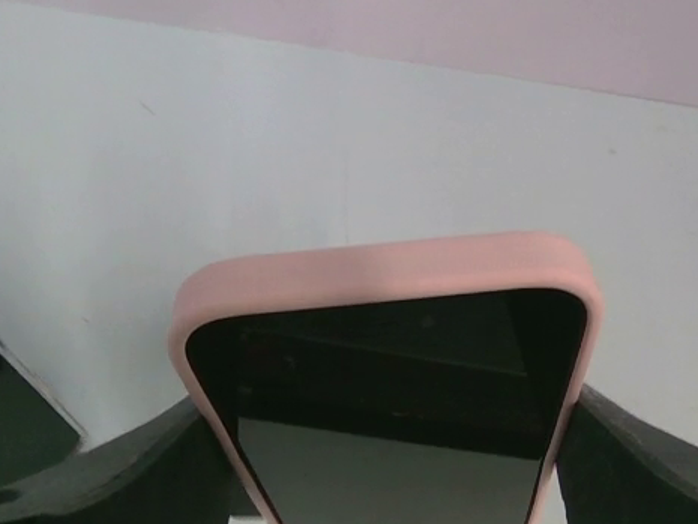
(1) Could you check if the surface at <281, 110> is closer to the camera than 30 cm? Return a boolean.
Solution: false
(2) What's the range from the camera to the phone located at <392, 391>? A rough figure will do.
Solution: about 12 cm
